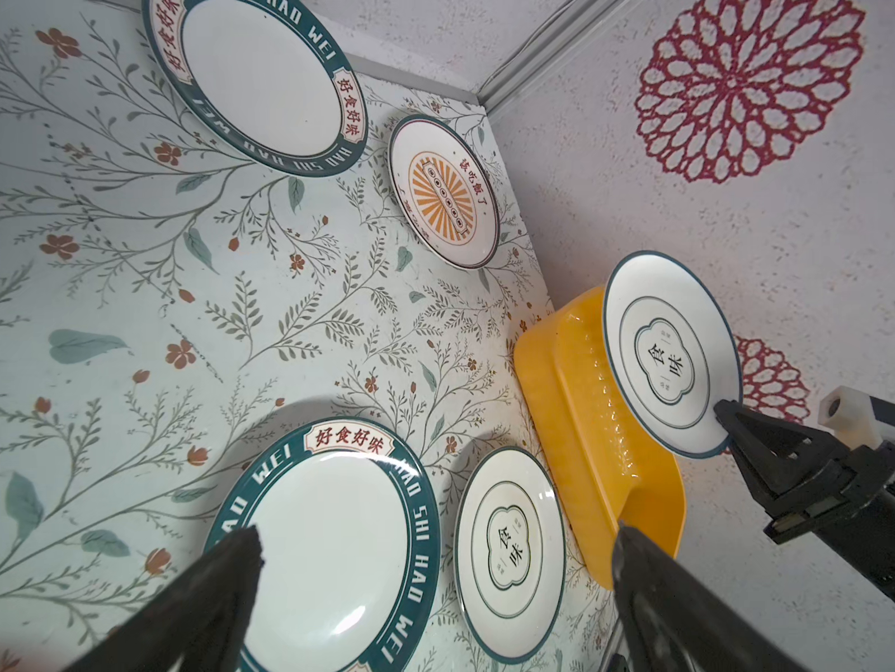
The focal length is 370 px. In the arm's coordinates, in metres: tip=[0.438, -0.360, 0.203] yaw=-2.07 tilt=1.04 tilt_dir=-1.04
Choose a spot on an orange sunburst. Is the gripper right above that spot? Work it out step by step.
Orange sunburst: at (442, 194)
Spot straight below the gripper: (226, 516)
Error right in the image ≈ 0.182 m
Error up in the image ≈ 0.322 m
Image right, in the arm's axes = (cos(yaw), sin(yaw)) = (cos(-2.07), sin(-2.07)) = (-0.479, -0.878)
Image up, in the arm's axes = (-sin(yaw), cos(yaw)) = (0.878, -0.479)
Move = error right × image right + error up × image up = 0.182 × (-0.479, -0.878) + 0.322 × (0.878, -0.479) = (0.196, -0.314) m
Target = tip + move = (0.438, -0.360) + (0.196, -0.314) = (0.634, -0.674) m
Distance to move = √(0.196² + (-0.314)²) = 0.370 m
Lined up (within 0.02 m)? 0.370 ≥ 0.02, so no
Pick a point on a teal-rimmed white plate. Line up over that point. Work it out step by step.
Teal-rimmed white plate: at (509, 521)
Spot straight below the gripper: (226, 516)
Error right in the image ≈ 0.285 m
Error up in the image ≈ -0.020 m
Image right, in the arm's axes = (cos(yaw), sin(yaw)) = (cos(-2.07), sin(-2.07)) = (-0.479, -0.878)
Image up, in the arm's axes = (-sin(yaw), cos(yaw)) = (0.878, -0.479)
Move = error right × image right + error up × image up = 0.285 × (-0.479, -0.878) + (-0.020) × (0.878, -0.479) = (-0.154, -0.241) m
Target = tip + move = (0.438, -0.360) + (-0.154, -0.241) = (0.284, -0.601) m
Distance to move = √((-0.154)² + (-0.241)²) = 0.286 m
Lined up before moving (within 0.02 m)? 0.286 ≥ 0.02, so no
